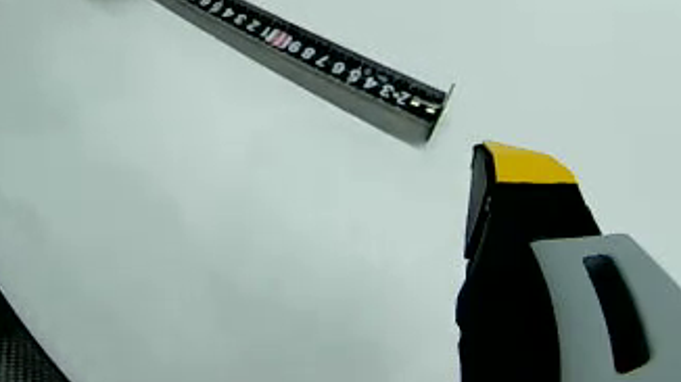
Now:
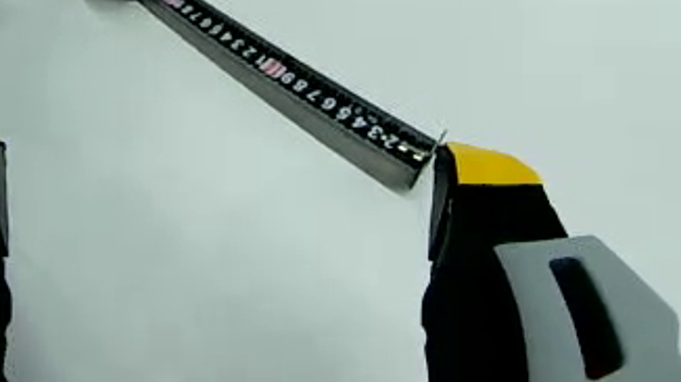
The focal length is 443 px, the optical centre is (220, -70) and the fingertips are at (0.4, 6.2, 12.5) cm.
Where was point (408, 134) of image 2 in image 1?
[418, 89]
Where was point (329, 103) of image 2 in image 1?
[338, 67]
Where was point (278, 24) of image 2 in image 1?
out of view
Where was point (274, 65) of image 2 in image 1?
[280, 36]
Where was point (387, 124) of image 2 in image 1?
[398, 82]
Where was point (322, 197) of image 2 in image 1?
[342, 158]
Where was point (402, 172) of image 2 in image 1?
[416, 126]
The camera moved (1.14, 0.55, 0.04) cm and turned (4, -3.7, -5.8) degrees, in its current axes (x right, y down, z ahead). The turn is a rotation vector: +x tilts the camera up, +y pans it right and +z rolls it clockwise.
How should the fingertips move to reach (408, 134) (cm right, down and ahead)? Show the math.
Same point in image 1: (418, 89)
Lens distortion: too large to triangulate
Depth by eye: about 18.4 cm
Right of the camera: about 9.1 cm
Down from the camera: about 9.9 cm
Offset = (right, down, depth) - fingertips = (9.1, 9.9, 18.4) - (0.4, 6.2, 12.5) = (8.7, 3.7, 5.9) cm
Between the fingers? no
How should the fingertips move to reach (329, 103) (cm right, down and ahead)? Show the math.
Same point in image 1: (338, 67)
Lens distortion: too large to triangulate
Depth by eye: about 21.1 cm
Right of the camera: about 5.6 cm
Down from the camera: about 8.9 cm
Offset = (right, down, depth) - fingertips = (5.6, 8.9, 21.1) - (0.4, 6.2, 12.5) = (5.2, 2.7, 8.6) cm
Between the fingers? no
